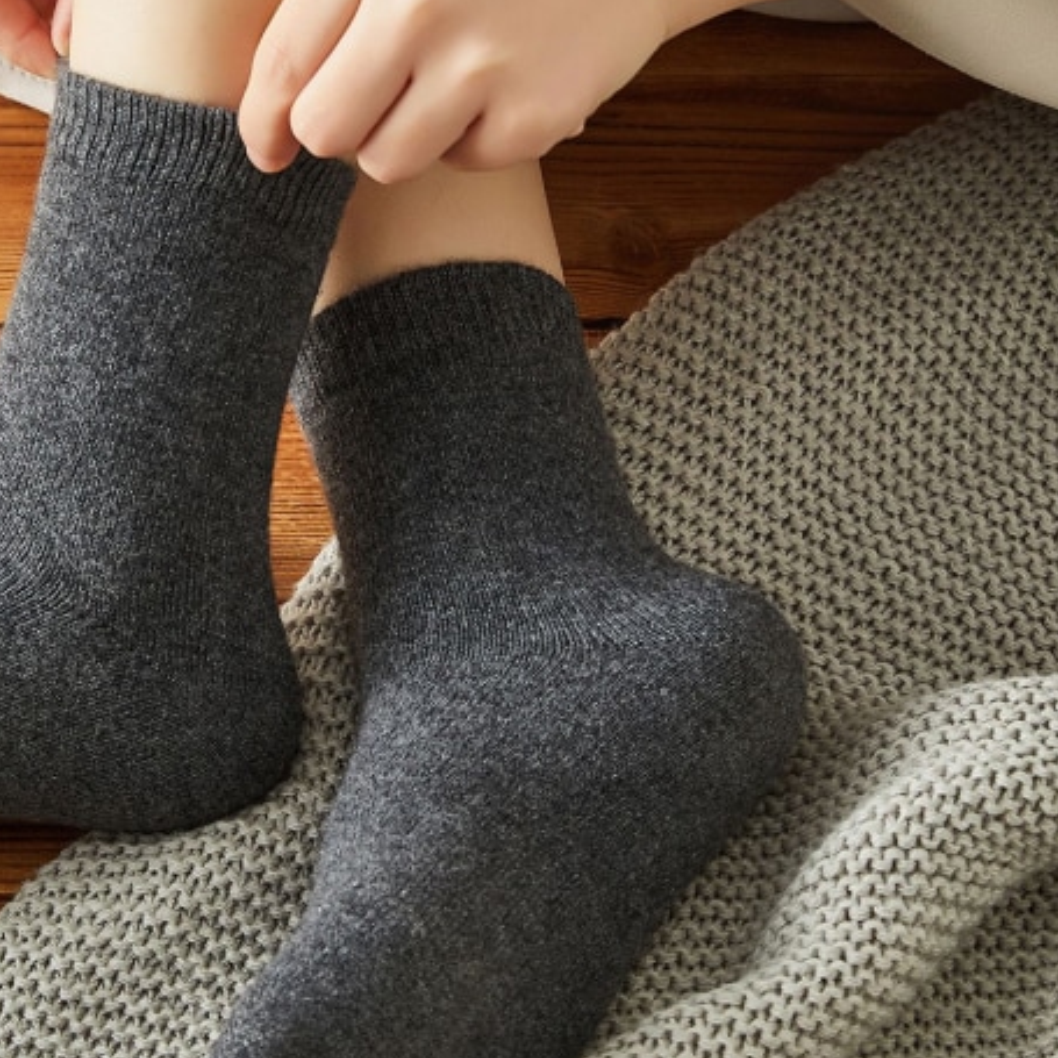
Q1. How long is the ribbed sock cuff seen at (x=187, y=154) from one end to the other? Tell me briefly.
A1. Roughly 7.7 cm.

Q2. Please tell me the depth of the ribbed sock cuff seen at (x=187, y=154) as seen from the camera. Tell me briefly.
A2. 81.1 cm or so.

